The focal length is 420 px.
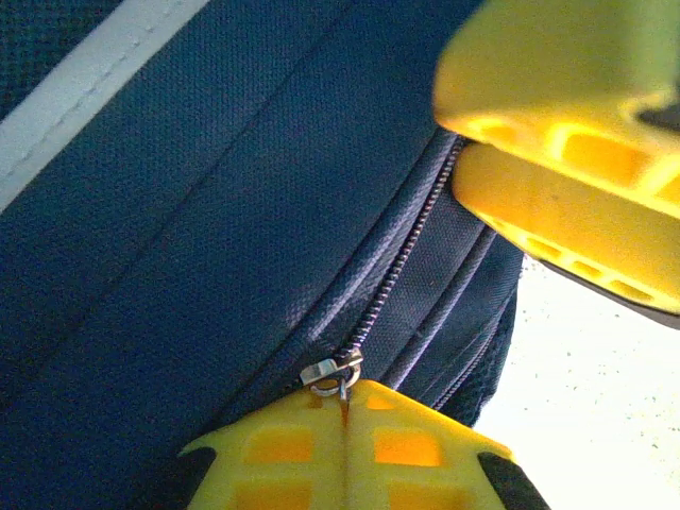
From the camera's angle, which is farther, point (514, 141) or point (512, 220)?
point (512, 220)

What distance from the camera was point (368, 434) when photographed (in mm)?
68

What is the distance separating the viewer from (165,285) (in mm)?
72

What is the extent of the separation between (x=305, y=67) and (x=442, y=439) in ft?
0.248

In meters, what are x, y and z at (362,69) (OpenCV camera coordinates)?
(0.005, -0.041, 0.092)

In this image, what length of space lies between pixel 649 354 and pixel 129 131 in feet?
1.120

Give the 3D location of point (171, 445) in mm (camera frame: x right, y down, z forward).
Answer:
(-29, 33, 72)

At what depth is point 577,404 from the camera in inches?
10.10

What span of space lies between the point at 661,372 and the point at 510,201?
280mm

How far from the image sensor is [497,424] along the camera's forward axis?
0.234 m

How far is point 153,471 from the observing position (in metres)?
0.071

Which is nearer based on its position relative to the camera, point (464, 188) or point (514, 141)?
point (514, 141)

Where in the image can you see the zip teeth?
(404, 256)

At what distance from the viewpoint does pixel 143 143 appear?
0.237ft

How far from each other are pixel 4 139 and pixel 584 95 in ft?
0.282

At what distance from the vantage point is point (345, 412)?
7.6 centimetres

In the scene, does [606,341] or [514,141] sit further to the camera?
[606,341]

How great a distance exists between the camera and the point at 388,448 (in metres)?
0.070
